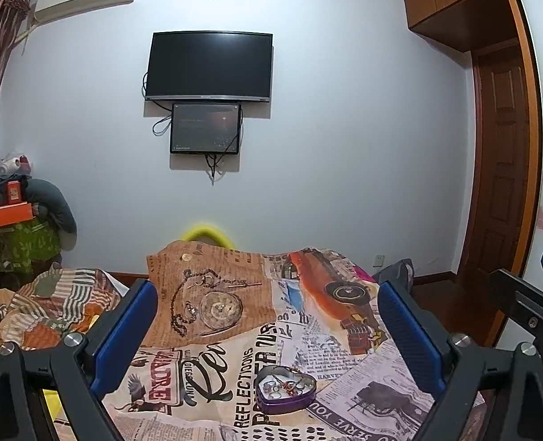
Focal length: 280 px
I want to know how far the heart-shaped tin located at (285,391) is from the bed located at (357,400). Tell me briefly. My estimate is 0.12m.
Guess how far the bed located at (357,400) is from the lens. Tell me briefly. The camera is 0.37m from the bed located at (357,400).
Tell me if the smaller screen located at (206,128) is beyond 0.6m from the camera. Yes.
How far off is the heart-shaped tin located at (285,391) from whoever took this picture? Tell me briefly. 0.38m.
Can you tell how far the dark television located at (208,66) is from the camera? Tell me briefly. Estimated at 1.35m.
